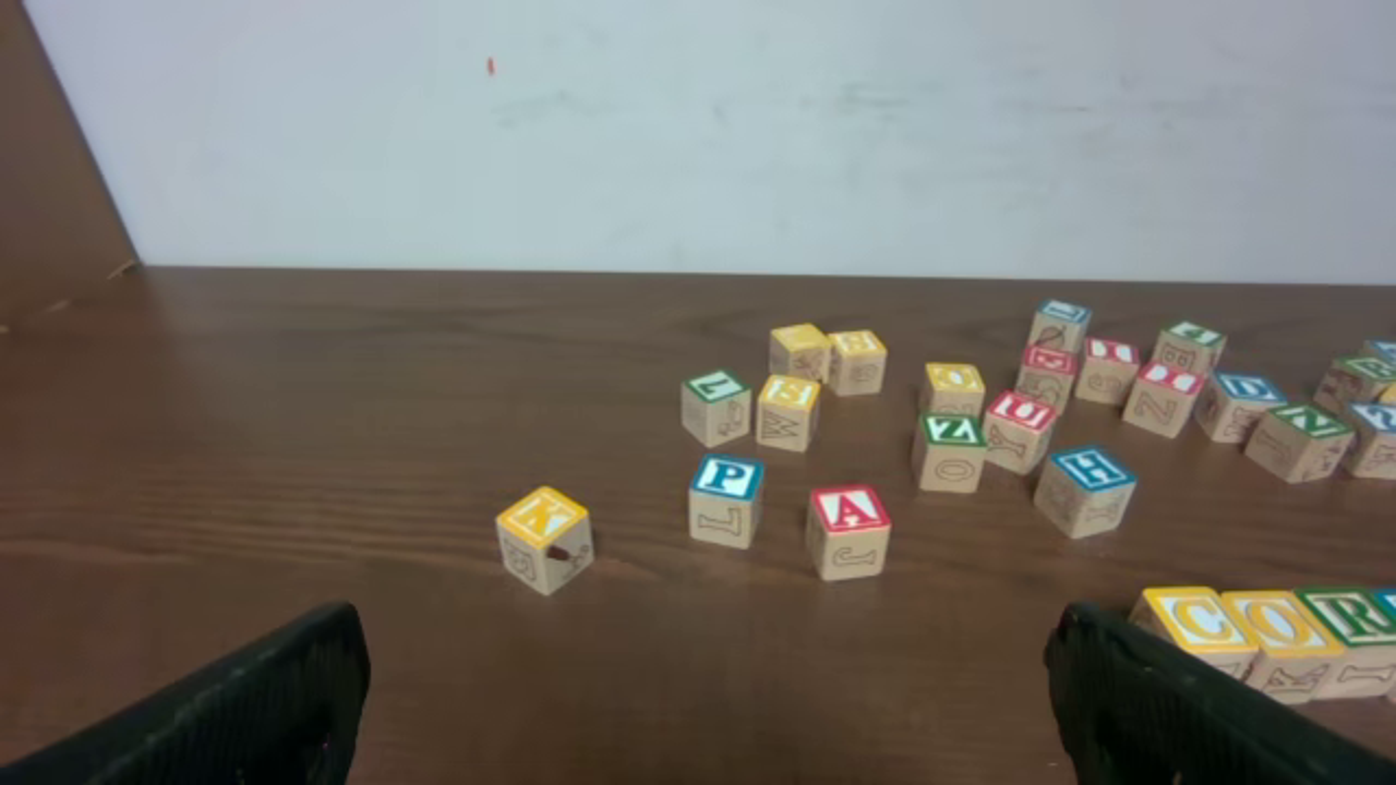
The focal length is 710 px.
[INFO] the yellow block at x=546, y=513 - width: 2.8 centimeters.
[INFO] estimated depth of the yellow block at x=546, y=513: 31.6 centimeters.
